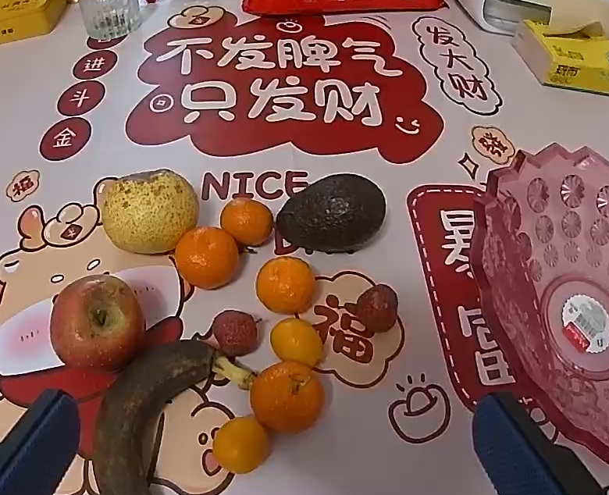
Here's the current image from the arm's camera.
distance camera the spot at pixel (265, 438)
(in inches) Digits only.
10.5
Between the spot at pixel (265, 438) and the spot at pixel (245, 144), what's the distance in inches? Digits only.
10.6
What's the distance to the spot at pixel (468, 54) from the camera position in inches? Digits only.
22.3
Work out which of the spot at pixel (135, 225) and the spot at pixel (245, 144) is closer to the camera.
spot at pixel (135, 225)
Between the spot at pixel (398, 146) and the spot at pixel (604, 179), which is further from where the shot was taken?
spot at pixel (398, 146)
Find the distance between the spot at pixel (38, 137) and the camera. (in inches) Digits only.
16.9
